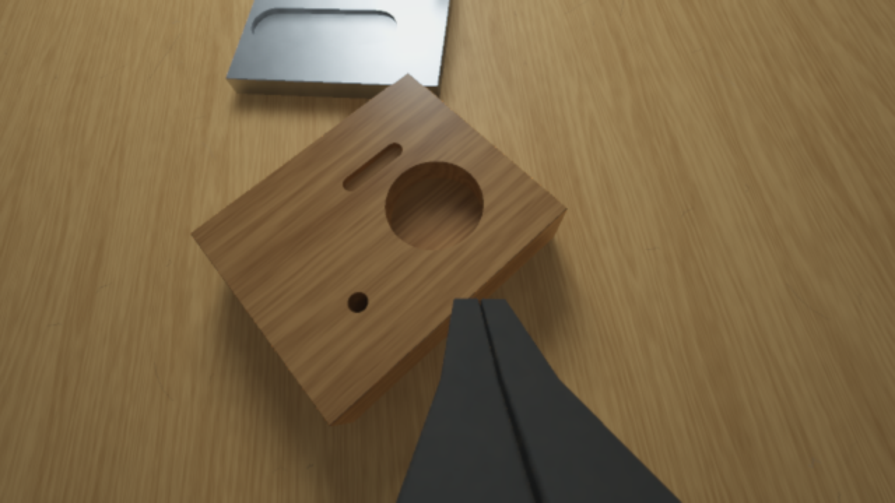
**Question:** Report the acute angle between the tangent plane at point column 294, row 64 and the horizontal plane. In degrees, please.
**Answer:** ~0°.

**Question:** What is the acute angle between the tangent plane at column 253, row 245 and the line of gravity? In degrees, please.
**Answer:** ~90°.

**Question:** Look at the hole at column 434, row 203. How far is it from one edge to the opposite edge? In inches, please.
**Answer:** ~2 inches.

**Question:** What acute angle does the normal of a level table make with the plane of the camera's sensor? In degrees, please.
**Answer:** ~69°.

